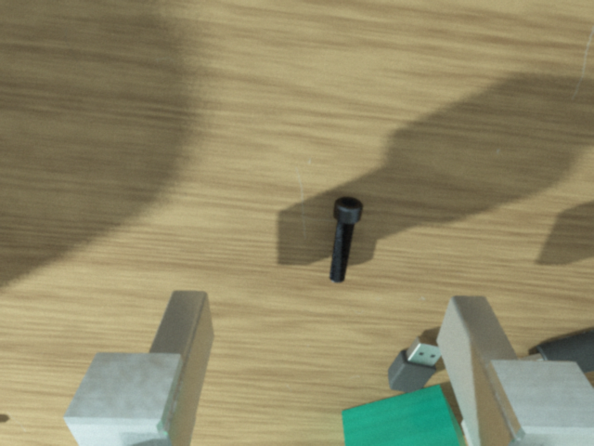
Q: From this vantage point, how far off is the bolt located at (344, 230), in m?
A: 0.129
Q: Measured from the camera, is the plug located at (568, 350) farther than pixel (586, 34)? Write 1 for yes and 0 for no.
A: 1
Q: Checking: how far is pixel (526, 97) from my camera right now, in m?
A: 0.112
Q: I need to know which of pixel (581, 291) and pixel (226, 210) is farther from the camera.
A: pixel (581, 291)
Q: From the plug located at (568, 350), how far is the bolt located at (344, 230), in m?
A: 0.113
